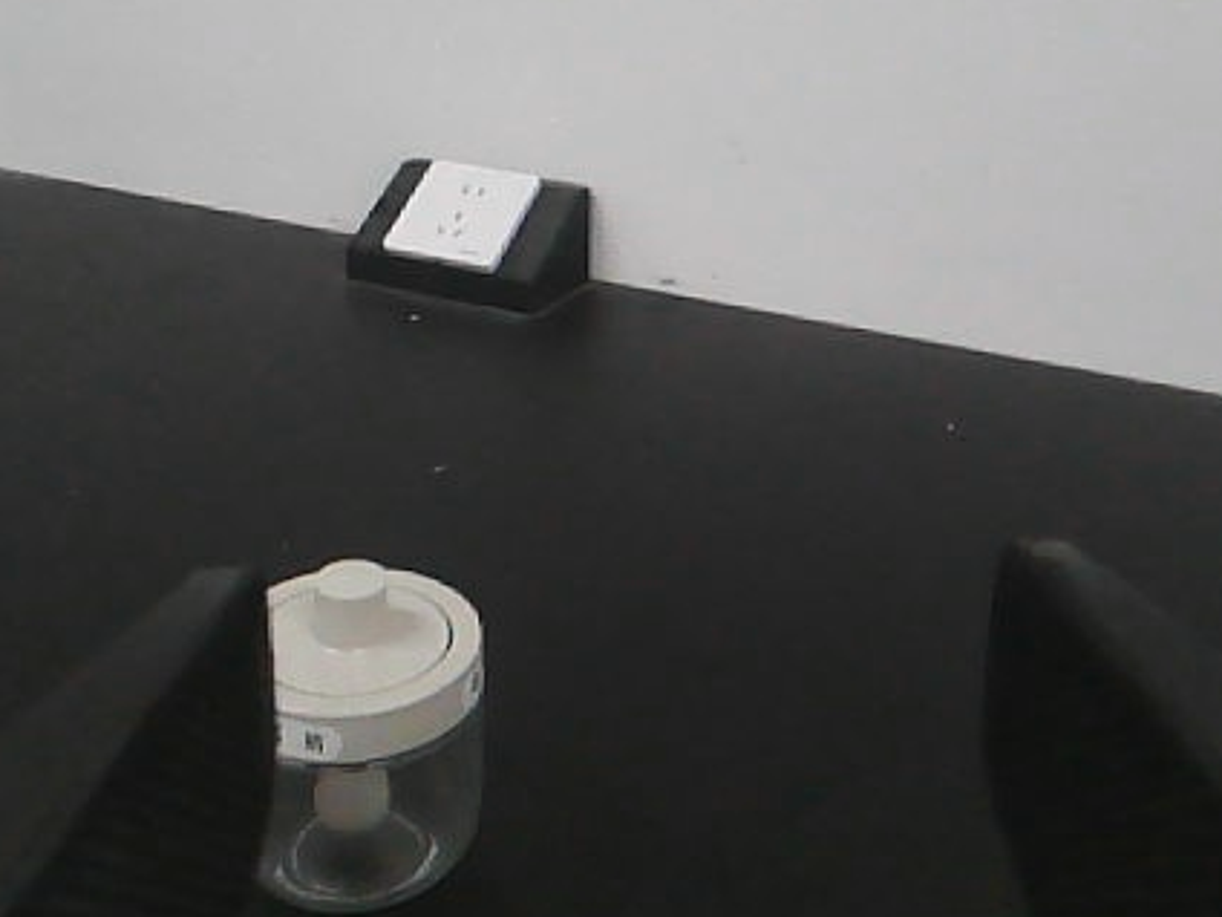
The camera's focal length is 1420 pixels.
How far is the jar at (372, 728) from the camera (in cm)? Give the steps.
Real span ≈ 10.5 cm
Edges: (367, 908), (378, 565)
Apparent span = √((378 − 367)² + (908 − 565)²) = 343 px
Distance from the camera = focal length × real span / apparent span = 1420 × 10.5 / 343 = 43.5 cm
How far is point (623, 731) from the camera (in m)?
0.541
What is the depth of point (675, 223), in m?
0.982
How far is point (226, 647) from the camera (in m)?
0.107
